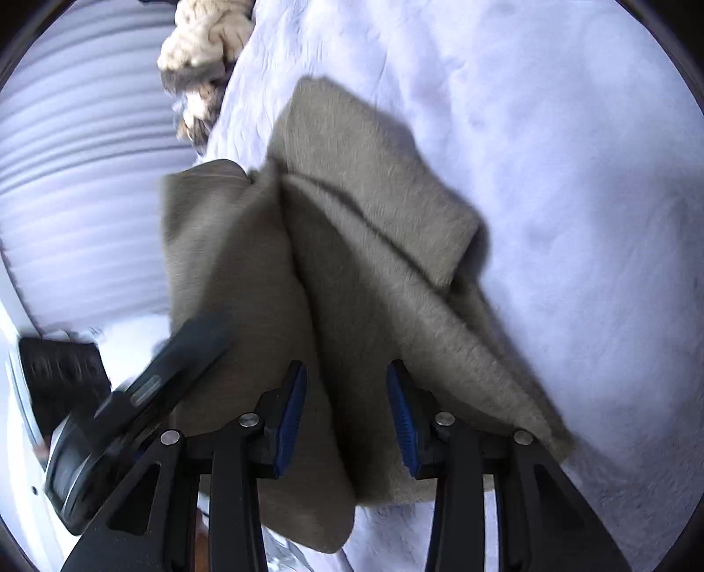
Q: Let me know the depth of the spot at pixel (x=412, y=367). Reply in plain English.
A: The spot at pixel (x=412, y=367) is at a depth of 0.100 m.
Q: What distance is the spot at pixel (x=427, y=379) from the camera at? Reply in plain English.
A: Seen from the camera, the spot at pixel (x=427, y=379) lies at a depth of 0.095 m.
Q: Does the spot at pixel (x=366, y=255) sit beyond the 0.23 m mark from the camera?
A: Nope
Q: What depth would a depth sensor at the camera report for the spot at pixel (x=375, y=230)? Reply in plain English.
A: In this image, the depth of the spot at pixel (x=375, y=230) is roughly 0.106 m.
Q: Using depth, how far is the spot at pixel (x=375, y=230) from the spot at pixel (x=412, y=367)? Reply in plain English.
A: The distance of the spot at pixel (x=375, y=230) from the spot at pixel (x=412, y=367) is about 0.056 m.
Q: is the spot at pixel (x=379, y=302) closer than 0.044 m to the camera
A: Nope
